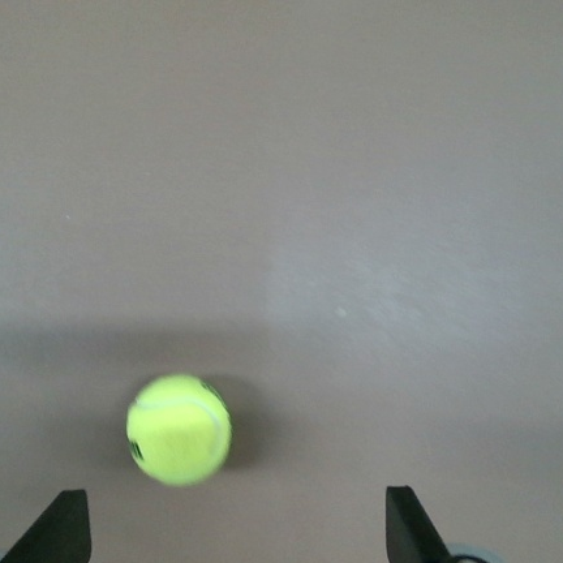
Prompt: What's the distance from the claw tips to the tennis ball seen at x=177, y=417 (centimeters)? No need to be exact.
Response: Estimated at 15 centimeters.

